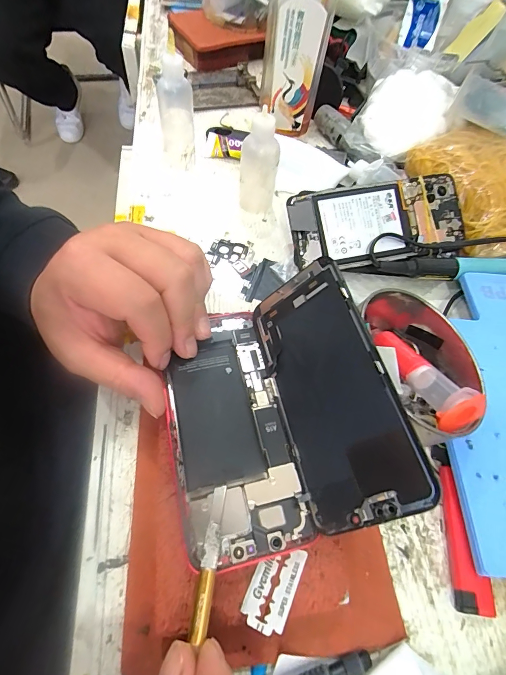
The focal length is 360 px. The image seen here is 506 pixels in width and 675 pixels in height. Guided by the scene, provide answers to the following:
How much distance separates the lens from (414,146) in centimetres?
35.7

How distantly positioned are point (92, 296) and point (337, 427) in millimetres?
146

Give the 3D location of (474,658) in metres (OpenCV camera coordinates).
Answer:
(0.122, 0.177, 0.200)

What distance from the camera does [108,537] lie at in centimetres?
21.2

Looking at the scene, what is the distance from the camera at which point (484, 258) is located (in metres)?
0.324

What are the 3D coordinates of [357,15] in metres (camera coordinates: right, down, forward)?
(0.132, -0.408, 0.458)

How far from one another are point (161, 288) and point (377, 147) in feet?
1.011

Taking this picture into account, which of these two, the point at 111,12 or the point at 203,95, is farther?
the point at 111,12

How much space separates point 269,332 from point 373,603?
16.7 cm

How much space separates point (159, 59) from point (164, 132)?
184 millimetres

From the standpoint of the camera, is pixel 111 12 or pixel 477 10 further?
pixel 111 12

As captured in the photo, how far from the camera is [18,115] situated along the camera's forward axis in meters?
1.516

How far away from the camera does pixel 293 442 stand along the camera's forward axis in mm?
206

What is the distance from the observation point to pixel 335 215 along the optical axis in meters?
0.318

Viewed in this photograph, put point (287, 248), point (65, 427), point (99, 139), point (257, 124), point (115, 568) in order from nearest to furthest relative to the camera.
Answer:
point (115, 568)
point (257, 124)
point (287, 248)
point (65, 427)
point (99, 139)

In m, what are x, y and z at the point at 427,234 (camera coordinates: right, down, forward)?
(0.155, -0.091, 0.322)

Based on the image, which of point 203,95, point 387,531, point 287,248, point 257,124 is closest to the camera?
point 387,531

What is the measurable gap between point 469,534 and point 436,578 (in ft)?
0.110

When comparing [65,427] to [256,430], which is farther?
[65,427]

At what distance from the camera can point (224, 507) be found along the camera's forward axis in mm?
190

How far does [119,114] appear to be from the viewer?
166.8 cm

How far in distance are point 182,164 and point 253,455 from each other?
1.072ft

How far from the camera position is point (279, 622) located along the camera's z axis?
174mm
